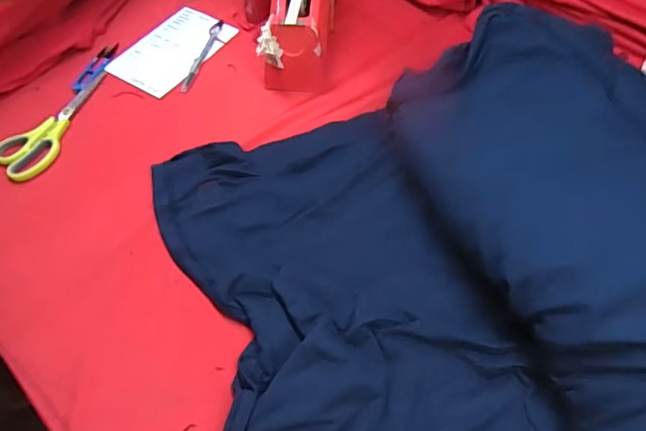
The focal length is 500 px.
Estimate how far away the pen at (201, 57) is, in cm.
68.7
